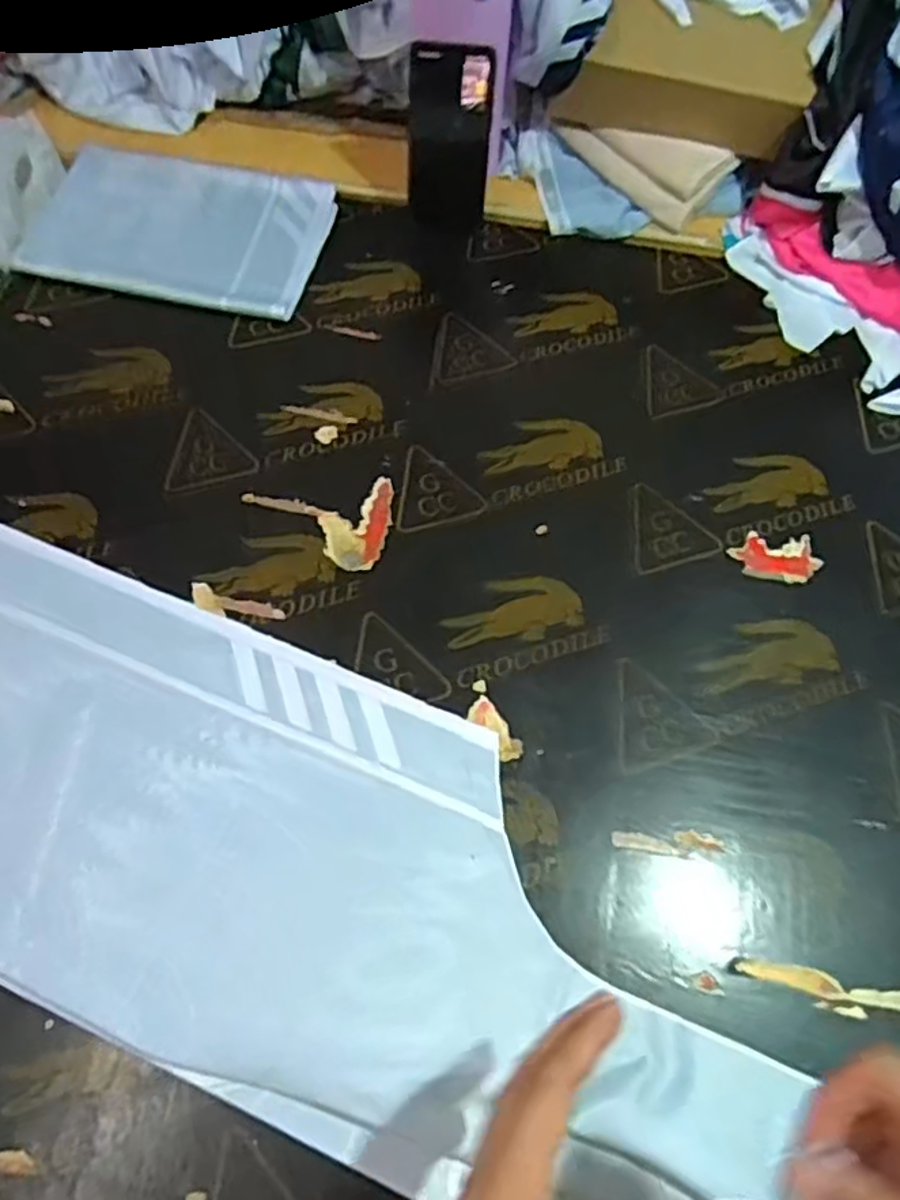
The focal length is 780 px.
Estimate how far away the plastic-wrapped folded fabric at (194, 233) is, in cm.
78.9
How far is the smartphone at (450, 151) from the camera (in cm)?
75.3
